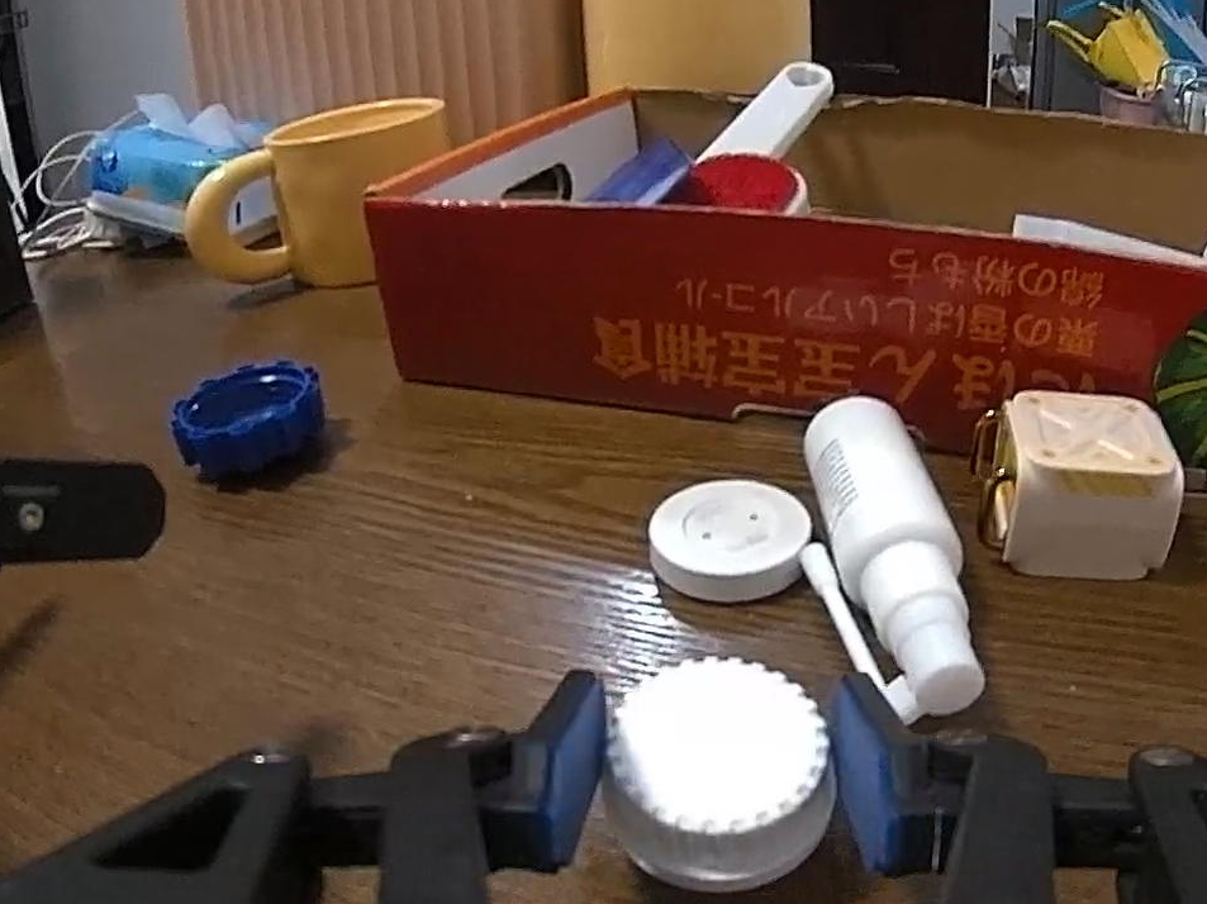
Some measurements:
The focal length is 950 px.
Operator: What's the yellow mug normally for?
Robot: Holding drinks
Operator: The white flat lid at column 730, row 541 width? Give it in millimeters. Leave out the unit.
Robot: 39
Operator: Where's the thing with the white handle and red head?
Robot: It's in the open cardboard box, with its handle sticking up over the back edge.
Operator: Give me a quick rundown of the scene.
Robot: A gripper with blue pads is at a ribbed white cap on a brown wood-grain tabletop. Around it are a white spray bottle lying down, a flat white disc, a cream cube-shaped object and a blue ring-like cap. Behind them are an open red cardboard box with a few items in it, a yellow mug and a blue tissue pack.
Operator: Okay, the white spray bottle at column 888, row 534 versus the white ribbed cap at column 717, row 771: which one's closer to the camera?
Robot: white ribbed cap
